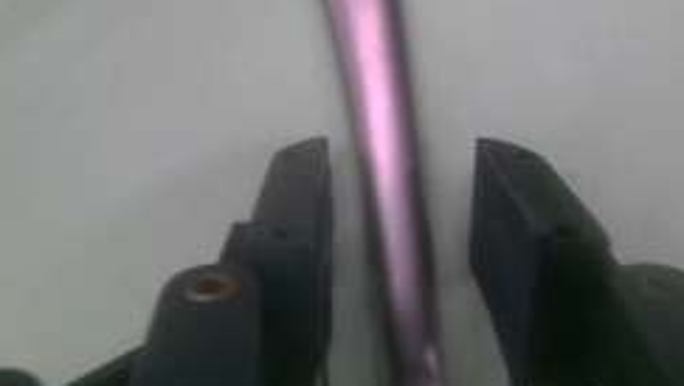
The estimated depth of pixel (347, 111) from the camera is 118 millimetres.
Between pixel (620, 345) and the metal utensil handle at (375, 80), the lens is nearest to pixel (620, 345).
Of pixel (102, 147) and pixel (296, 378), the one with the larger depth is pixel (102, 147).
The distance from the camera to pixel (415, 23) comes out to 120 millimetres.
Pixel (581, 114) has a depth from the camera of 119 millimetres.
From the viewpoint of this photo, pixel (457, 1) is 121 millimetres away.
